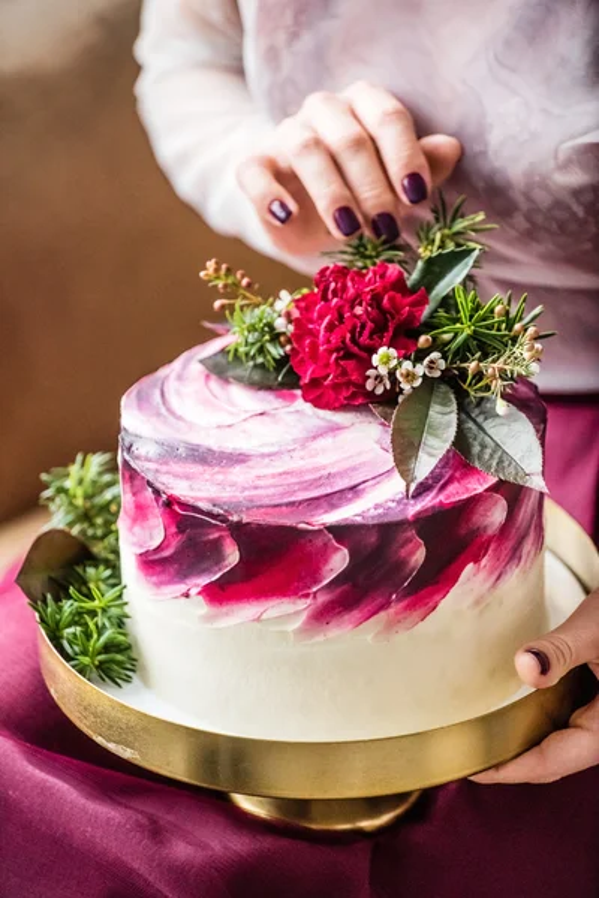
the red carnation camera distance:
0.585 m
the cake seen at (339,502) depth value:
0.545 m
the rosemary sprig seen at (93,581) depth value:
0.656 m
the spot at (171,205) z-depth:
0.856 m
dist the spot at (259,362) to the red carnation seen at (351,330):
0.059 m
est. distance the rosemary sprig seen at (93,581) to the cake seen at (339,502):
0.153 m
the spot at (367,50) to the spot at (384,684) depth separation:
0.219 m
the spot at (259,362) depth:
0.631 m
